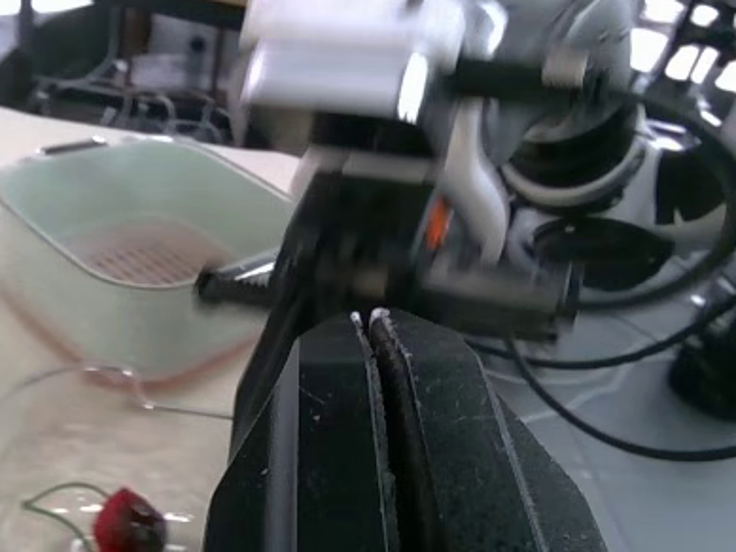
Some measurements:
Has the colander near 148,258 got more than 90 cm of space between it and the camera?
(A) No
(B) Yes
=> A
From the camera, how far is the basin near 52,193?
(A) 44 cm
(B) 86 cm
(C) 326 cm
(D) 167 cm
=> A
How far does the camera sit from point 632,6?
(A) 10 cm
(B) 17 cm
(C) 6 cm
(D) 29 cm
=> D
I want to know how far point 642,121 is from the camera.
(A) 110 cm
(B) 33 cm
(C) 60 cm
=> B
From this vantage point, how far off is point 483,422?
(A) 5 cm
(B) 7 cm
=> B
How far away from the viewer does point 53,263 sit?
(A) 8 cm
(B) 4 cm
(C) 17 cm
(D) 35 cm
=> D
